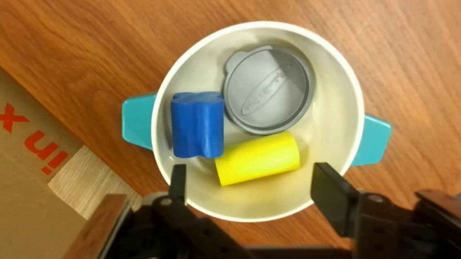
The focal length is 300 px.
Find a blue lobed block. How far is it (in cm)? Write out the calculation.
Position in the image: (197, 125)
Opposite edges: (197, 92), (197, 156)
Size in the image = 156 - 92 = 64 px
True size: about 4.5 cm
Distance = focal length * true size / size in the image = 300 * 4.5 / 64 = 21.1 cm
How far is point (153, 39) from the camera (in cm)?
22.0
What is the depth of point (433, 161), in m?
0.252
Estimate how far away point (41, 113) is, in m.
0.272
